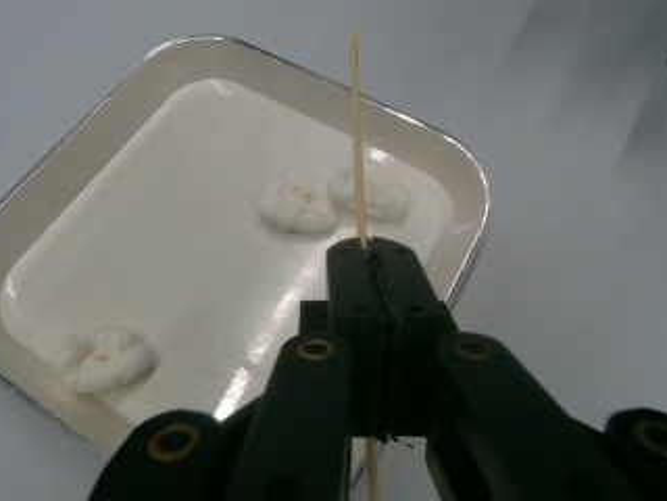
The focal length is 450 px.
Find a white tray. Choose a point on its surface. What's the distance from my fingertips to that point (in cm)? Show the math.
Where the fingertips would meet: at (357, 280), depth ≈ 11.4 cm
White tray: at (126, 241), depth ≈ 17.1 cm
Ahead = object depth - fingertip depth = 17.1 - 11.4 = 5.7 cm
Right of the fingertips ≈ -8.3 cm
Down from the fingertips ≈ -1.1 cm
Straight-line distance = sqrt(ahead^2 + right^2 + down^2) = sqrt(5.7^2 + (-8.3)^2 + (-1.1)^2) = 10.1 cm
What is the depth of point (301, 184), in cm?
16.9
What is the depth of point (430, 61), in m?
0.210
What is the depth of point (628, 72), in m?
0.207
